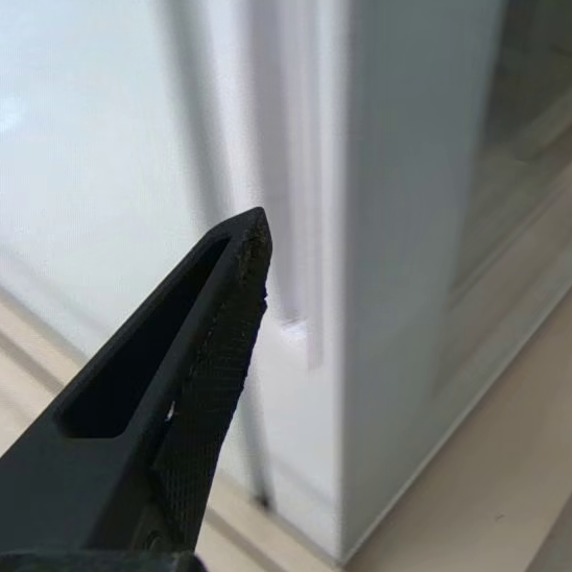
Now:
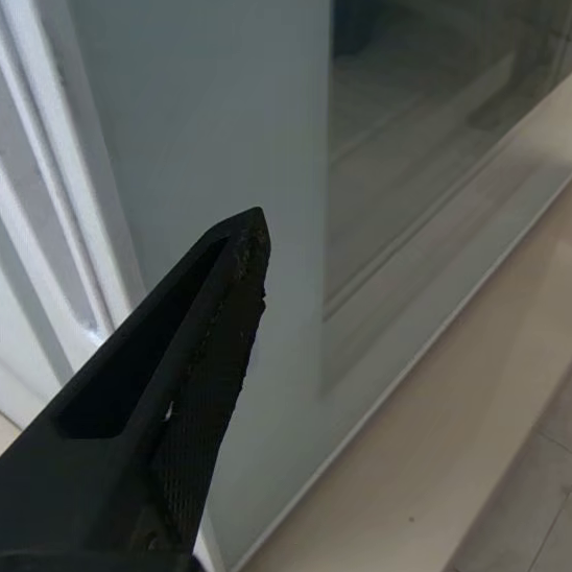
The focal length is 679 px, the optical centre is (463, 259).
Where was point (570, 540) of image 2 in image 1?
out of view
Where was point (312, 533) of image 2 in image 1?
[409, 532]
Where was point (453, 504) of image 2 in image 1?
[535, 510]
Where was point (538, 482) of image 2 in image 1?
out of view
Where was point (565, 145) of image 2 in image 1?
out of view
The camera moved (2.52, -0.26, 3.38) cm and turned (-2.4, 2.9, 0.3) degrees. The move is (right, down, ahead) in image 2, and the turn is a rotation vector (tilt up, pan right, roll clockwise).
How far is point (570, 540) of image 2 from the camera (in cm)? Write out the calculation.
In image 1: out of view, so can't triangulate
Depth by eye ≈ 119.4 cm
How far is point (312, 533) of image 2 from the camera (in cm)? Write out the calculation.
In image 1: (409, 532)
Lens distortion: small
With the camera's turn undone = (409, 532) rotated by (2.4, -2.9, -0.3) degrees = (377, 501)
Parallax in x = 377 − 312 = 65 px
Pixels from centre = 377 − 463 = -86 px
Depth = (focal length × move right − pixels from centre × move ahead) / parallax = (679 × 2.52 − (-86) × 3.38) / 65 = (1711.08 − (-290.68)) / 65 = 2001.76 / 65 = 30.8 cm
